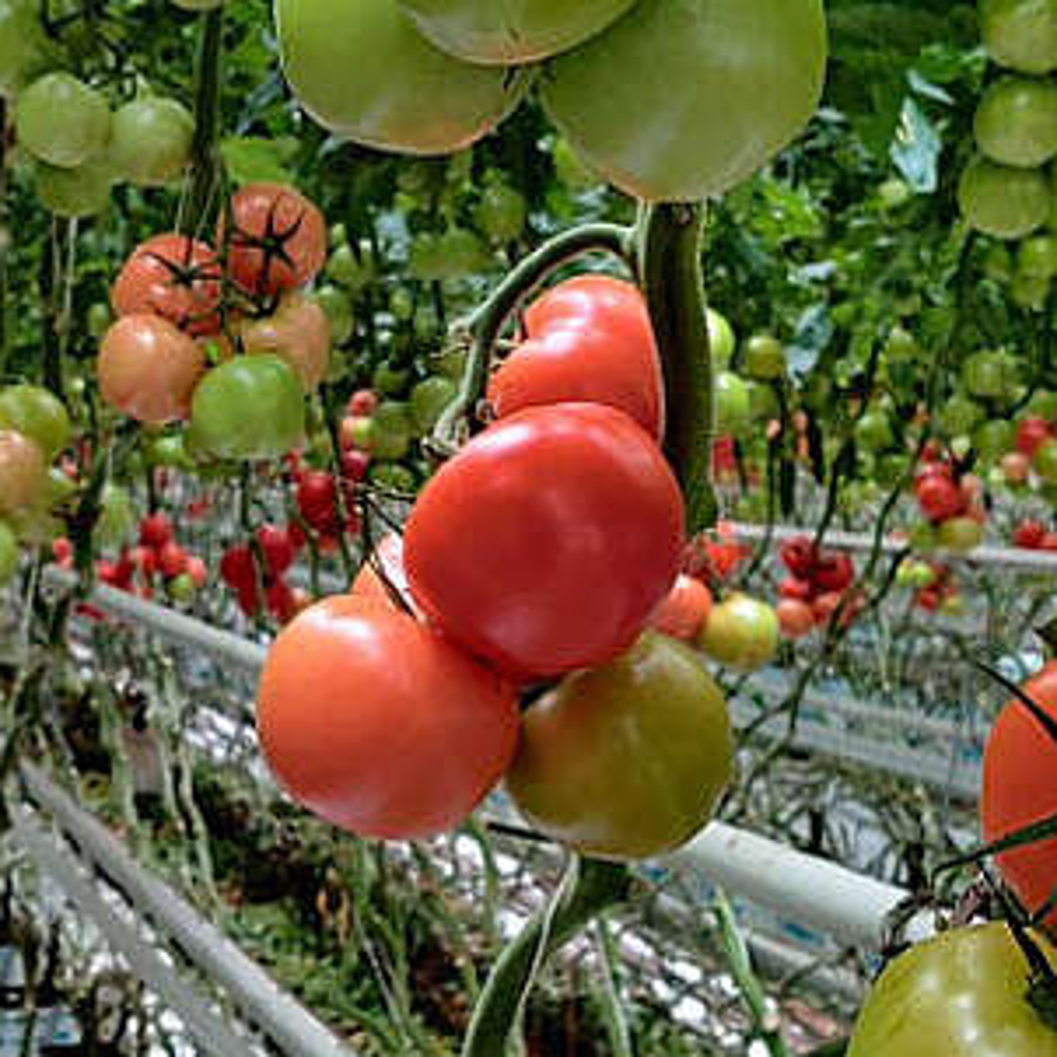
The truss of tomatoes located at <516, 621> is how far from the camera? No need to be exact. -> Approximately 50 cm
The green tomato located at <698, 61> is how far from the camera? No need to be exact. -> Approximately 40 cm
The spot at pixel <453, 659> is how far from the camera? No need to be exact. -> Approximately 52 cm
The spot at pixel <649, 134> is how far from the camera? No need to be exact. -> Approximately 41 cm
The spot at pixel <582, 778> is how far from the camera? No need to be exact. -> Approximately 52 cm
Distance between the green tomato located at <698, 61> and the truss of tomatoes located at <516, 621> please
No need to be exact. -> Approximately 17 cm
Calculate the distance from the spot at pixel <649, 134> to the spot at pixel <453, 659>. No need to be exact. -> Approximately 17 cm
